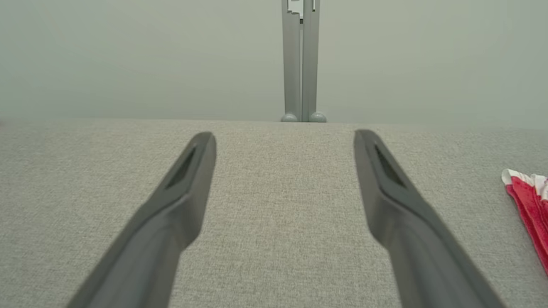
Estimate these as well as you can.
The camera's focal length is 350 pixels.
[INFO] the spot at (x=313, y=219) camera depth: 12.2 inches
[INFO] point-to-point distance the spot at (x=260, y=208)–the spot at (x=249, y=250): 1.9 inches
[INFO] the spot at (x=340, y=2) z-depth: 26.3 inches
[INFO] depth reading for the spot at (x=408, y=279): 2.9 inches
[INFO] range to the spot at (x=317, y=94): 30.6 inches
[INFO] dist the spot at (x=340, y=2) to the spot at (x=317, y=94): 8.0 inches
